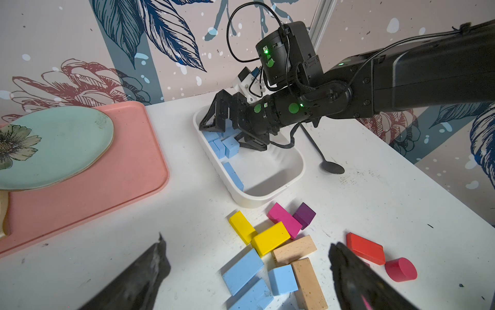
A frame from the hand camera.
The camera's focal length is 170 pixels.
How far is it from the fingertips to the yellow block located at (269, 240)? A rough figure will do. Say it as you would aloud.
eight inches

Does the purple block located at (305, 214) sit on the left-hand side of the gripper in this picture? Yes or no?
no

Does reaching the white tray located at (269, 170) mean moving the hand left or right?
right

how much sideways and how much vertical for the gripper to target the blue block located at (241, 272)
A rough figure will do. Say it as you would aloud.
left by zero inches, down by seven inches

